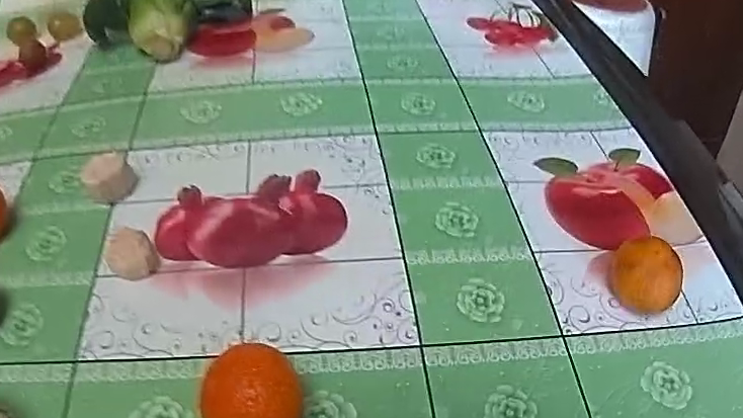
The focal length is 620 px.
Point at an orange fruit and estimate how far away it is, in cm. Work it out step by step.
Pixel: (253, 386)
Edges: (199, 398), (302, 398)
Size in pixels = 302 - 199 = 103 px
True size: about 3.3 cm
Distance = focal length * true size / size in pixels = 620 * 3.3 / 103 = 19.9 cm
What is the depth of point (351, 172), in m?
0.302
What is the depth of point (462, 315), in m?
0.240
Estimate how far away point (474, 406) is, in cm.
21.2
